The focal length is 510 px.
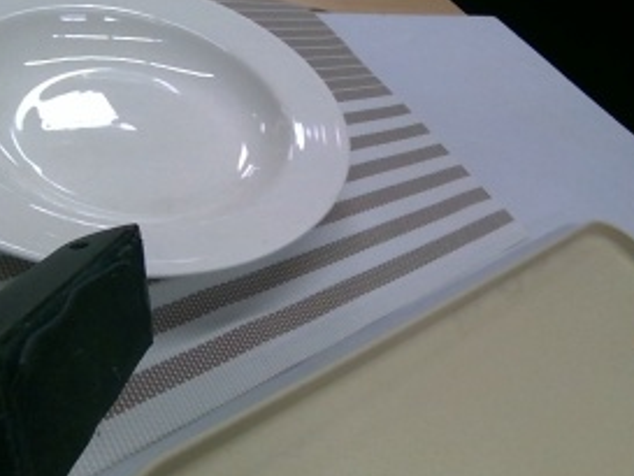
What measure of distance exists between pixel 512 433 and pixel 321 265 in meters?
0.12

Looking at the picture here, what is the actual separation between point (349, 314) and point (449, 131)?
0.683 ft

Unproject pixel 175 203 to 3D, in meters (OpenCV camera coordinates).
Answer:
(-0.068, -0.017, 0.247)

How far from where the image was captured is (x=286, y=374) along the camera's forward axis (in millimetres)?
212

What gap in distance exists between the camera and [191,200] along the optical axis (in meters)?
0.25

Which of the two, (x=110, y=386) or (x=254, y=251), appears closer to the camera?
(x=110, y=386)

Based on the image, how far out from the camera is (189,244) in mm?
200

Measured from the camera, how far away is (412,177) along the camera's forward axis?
1.087 ft

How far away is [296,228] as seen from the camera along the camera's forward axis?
219 mm

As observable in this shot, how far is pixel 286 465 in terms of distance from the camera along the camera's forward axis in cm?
18.5

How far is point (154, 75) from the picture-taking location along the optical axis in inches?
11.54

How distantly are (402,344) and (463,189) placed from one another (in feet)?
0.49

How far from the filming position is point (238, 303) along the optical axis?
0.740ft

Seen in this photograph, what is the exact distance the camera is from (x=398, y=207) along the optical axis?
0.31 meters

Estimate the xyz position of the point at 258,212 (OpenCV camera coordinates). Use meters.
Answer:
(-0.025, -0.011, 0.226)

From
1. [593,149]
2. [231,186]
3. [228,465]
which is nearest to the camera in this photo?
[228,465]

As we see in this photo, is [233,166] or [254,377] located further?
[233,166]

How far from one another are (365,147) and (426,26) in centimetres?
24.6

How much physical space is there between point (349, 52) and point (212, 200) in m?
0.23

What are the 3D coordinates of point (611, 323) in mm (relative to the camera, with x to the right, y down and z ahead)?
(183, 53, 302)

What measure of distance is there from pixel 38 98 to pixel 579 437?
1.023 feet

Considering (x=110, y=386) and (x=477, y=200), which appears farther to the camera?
(x=477, y=200)

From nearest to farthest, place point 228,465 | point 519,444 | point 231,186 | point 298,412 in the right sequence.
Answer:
point 228,465 < point 298,412 < point 519,444 < point 231,186
